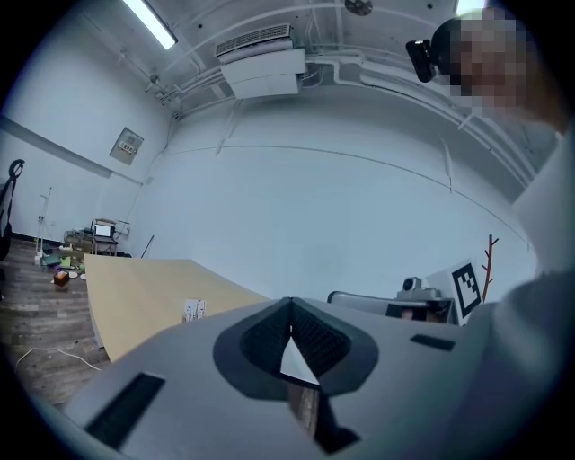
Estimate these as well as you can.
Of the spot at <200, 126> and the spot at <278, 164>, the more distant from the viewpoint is the spot at <200, 126>.
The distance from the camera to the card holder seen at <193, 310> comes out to 1.6 feet.
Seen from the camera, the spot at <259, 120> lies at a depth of 4.8 feet.
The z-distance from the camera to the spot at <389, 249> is 3.0 feet.
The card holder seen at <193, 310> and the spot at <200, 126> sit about 8.7 feet from each other.
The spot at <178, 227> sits 4.7 feet from the camera.
